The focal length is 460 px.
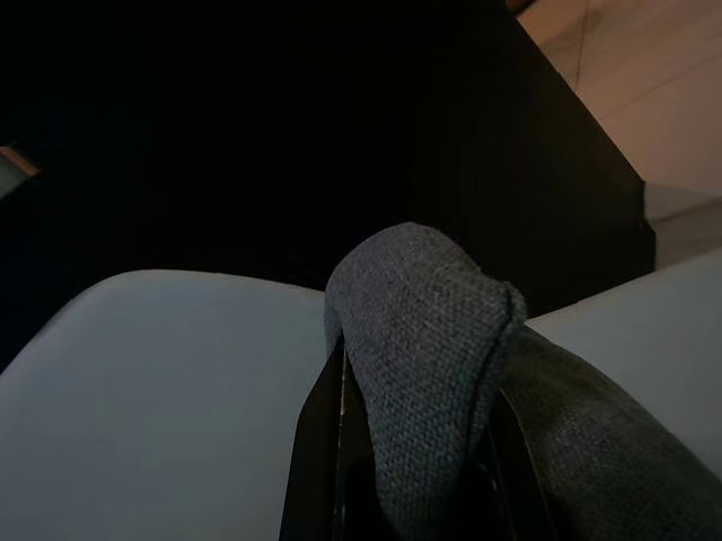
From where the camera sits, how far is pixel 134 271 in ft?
1.207

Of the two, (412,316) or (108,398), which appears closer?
(412,316)

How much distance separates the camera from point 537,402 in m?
0.089

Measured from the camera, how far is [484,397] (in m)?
0.060

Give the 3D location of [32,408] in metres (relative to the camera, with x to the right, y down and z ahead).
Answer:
(-0.206, 0.090, 0.286)

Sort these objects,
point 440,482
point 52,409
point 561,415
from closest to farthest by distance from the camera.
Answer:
point 440,482
point 561,415
point 52,409

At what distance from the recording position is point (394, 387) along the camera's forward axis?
65 mm

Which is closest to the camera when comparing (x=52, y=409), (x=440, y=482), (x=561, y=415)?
(x=440, y=482)

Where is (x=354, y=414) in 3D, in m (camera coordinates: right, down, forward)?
(-0.001, 0.023, 0.070)

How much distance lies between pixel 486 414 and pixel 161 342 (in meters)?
0.323

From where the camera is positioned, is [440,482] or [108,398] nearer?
[440,482]

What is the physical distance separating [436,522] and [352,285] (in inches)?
1.57

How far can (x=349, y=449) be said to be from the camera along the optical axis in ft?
0.213

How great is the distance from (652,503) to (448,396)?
4.9 centimetres

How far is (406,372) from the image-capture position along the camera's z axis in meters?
0.065

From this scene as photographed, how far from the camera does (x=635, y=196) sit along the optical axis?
0.849m

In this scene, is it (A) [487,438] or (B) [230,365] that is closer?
(A) [487,438]

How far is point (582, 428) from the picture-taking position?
85 mm

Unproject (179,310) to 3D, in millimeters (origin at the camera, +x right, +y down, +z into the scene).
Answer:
(-139, 34, 351)

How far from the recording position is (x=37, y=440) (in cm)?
27.8

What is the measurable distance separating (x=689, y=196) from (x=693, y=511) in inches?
41.42

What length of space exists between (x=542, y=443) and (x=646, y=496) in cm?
2.0
